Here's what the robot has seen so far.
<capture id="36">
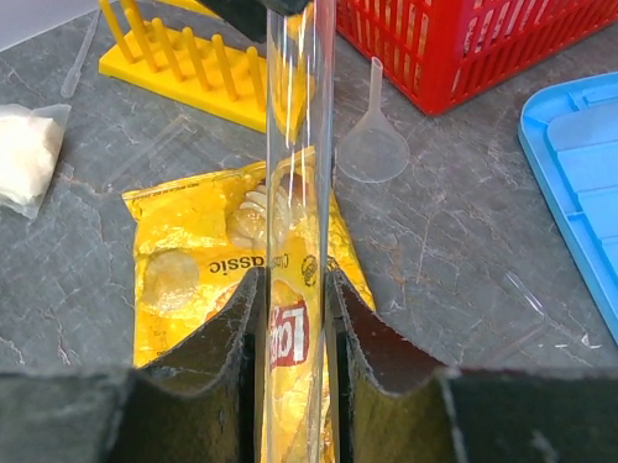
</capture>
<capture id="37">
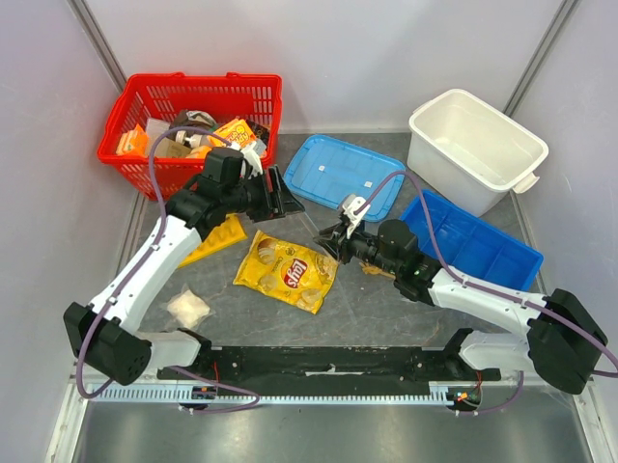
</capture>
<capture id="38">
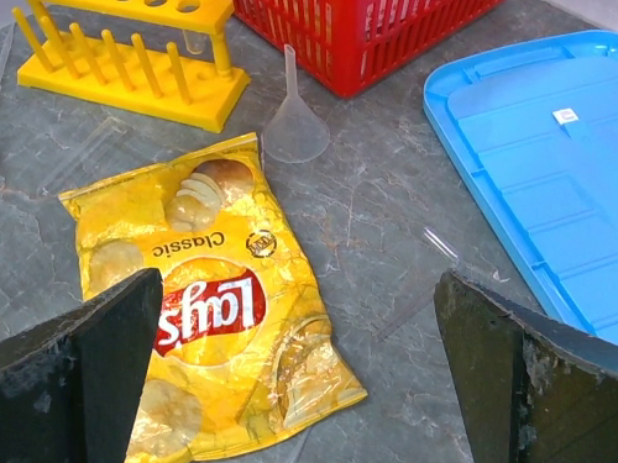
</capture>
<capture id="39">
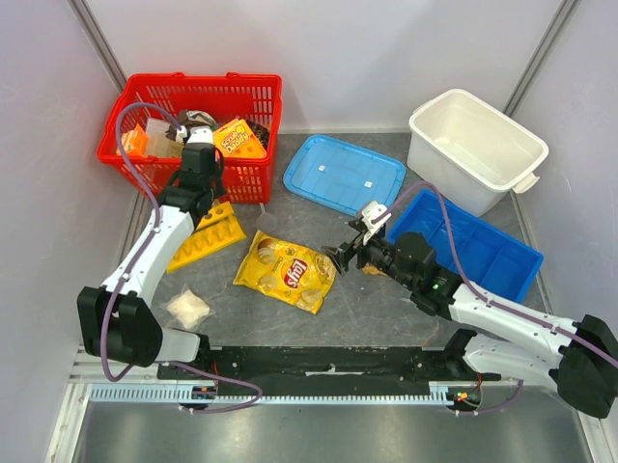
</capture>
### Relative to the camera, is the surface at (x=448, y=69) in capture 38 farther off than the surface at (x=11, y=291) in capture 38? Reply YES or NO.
YES

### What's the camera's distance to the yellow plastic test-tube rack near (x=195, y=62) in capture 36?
43.2 centimetres

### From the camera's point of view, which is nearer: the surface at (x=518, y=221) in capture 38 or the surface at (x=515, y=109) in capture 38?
The surface at (x=518, y=221) in capture 38

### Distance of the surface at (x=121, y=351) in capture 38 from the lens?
11.7 centimetres

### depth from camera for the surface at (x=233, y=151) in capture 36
43.3 centimetres

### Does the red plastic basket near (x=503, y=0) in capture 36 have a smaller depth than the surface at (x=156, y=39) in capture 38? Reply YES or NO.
YES

